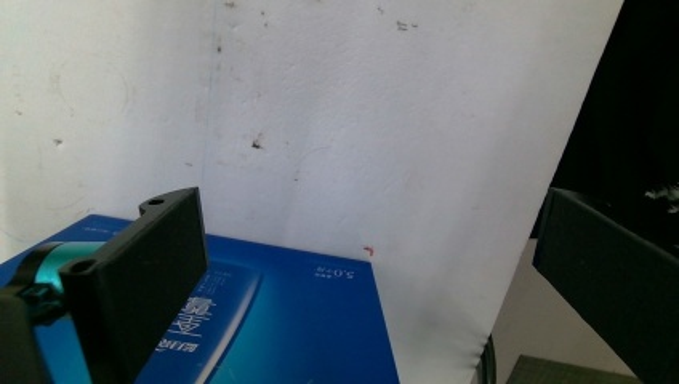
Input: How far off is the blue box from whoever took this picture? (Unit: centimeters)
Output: 22 centimeters
